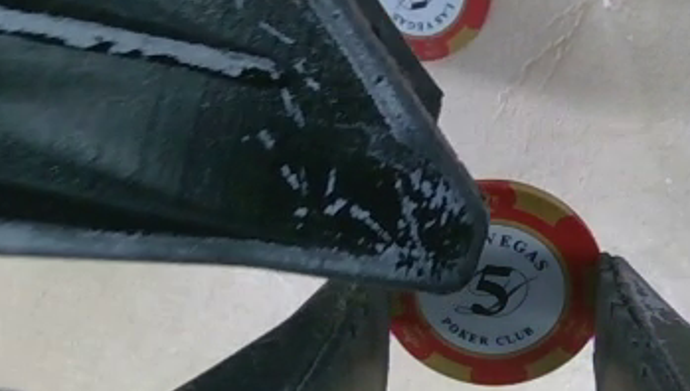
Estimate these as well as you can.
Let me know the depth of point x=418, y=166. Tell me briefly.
That's 104 mm.
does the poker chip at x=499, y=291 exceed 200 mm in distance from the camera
No.
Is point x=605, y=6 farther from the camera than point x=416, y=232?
Yes.
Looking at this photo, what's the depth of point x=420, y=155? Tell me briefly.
104 mm from the camera.
